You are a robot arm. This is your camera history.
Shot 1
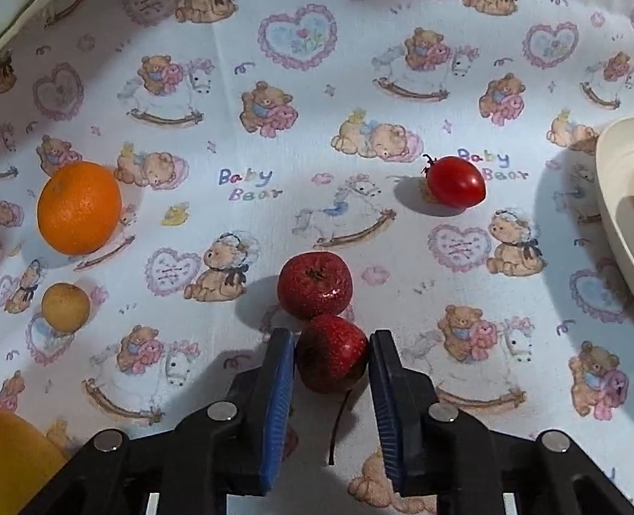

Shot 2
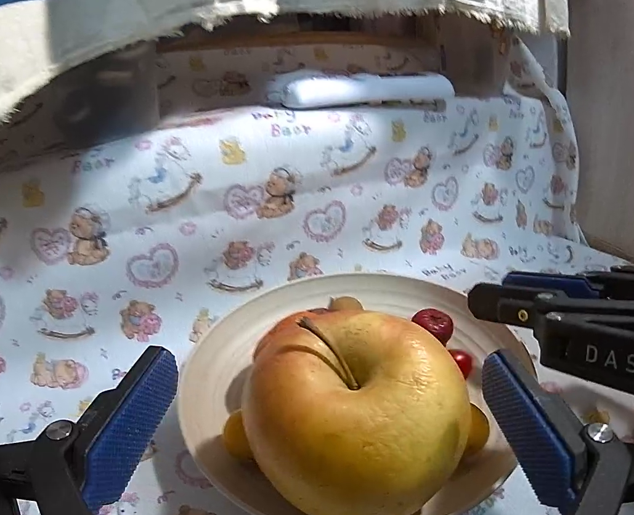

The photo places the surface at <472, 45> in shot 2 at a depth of 31.8 cm.
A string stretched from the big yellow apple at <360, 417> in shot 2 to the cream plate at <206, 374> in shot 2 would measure 12.5 cm.
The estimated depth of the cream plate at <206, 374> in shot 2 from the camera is 20.6 cm.
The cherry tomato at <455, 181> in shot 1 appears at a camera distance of 15.8 cm.
